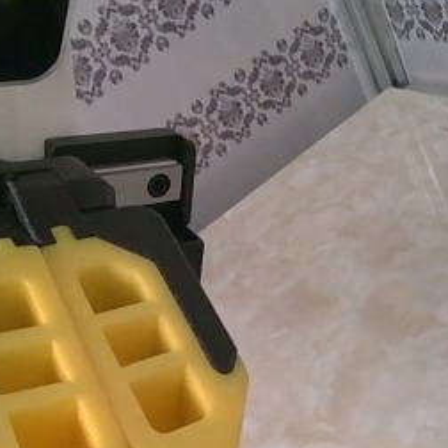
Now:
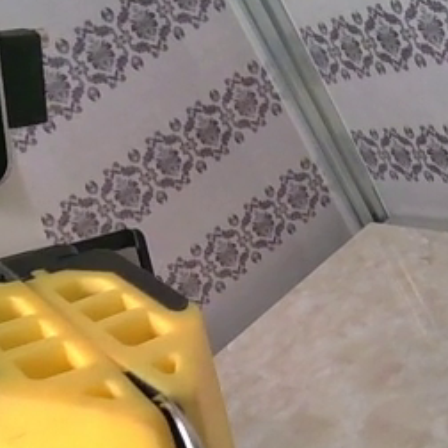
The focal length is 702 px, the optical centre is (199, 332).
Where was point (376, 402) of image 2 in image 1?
[379, 281]
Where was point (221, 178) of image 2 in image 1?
[229, 26]
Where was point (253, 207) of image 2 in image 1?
[262, 62]
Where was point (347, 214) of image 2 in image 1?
[365, 76]
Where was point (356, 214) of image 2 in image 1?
[374, 77]
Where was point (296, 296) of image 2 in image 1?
[302, 163]
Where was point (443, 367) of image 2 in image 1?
out of view
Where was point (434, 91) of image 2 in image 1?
out of view
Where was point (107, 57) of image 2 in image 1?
out of view
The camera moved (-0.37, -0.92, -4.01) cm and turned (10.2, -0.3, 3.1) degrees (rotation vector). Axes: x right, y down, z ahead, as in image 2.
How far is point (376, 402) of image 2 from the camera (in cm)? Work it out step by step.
Same point in image 1: (379, 281)
Lens distortion: small
With the camera's turn undone = (379, 281) rotated by (-10.2, 0.3, -3.1) degrees = (384, 396)
Parallax in x = 384 - 376 = 8 px, too small to triangulate
Depth by eye ≈ 59.3 cm
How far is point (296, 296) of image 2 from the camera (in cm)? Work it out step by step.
Same point in image 1: (302, 163)
Lens distortion: small
With the camera's turn undone = (302, 163) rotated by (-10.2, 0.3, -3.1) degrees = (297, 286)
Parallax in y = 286 - 296 = -10 px
Pixels from centre = 286 - 332 = -46 px
Depth = (focal length · move down - pixels from centre · move ahead) / parallax = (702 · (-0.92) - (-46) · (-4.01)) / (-10) = (-645.84 - 184.46) / (-10) = -830.3 / (-10) = 83.0 cm
